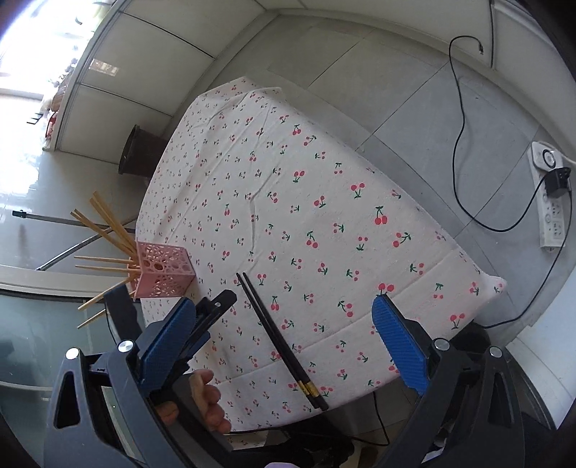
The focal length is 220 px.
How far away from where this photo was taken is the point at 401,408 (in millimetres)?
350

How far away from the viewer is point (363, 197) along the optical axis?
0.199 m

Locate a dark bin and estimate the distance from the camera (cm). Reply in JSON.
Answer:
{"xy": [139, 151], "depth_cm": 80.3}

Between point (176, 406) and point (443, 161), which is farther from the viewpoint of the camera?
point (443, 161)

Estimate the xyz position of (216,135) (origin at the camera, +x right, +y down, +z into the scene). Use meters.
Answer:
(-0.124, -0.188, 0.361)

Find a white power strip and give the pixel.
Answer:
(551, 202)

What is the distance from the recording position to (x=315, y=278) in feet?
0.727

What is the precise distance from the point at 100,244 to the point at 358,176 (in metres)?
0.931

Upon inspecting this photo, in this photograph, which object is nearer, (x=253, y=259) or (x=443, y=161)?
(x=253, y=259)

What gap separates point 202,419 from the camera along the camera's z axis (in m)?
0.141

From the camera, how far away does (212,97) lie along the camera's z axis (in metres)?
0.405

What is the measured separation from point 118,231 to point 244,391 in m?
0.310

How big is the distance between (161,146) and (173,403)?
43.04 inches

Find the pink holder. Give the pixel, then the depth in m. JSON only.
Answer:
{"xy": [162, 274], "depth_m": 0.301}

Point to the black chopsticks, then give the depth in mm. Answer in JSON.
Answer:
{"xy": [277, 335], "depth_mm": 237}

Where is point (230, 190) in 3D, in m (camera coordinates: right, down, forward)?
(-0.079, -0.070, 0.317)

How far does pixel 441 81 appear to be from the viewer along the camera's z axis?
1.108 ft

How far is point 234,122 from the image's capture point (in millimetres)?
339

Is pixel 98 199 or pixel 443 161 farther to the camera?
pixel 443 161

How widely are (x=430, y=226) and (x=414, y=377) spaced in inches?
5.64

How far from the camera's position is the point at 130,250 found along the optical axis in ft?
0.975

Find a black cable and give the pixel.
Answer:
(456,143)
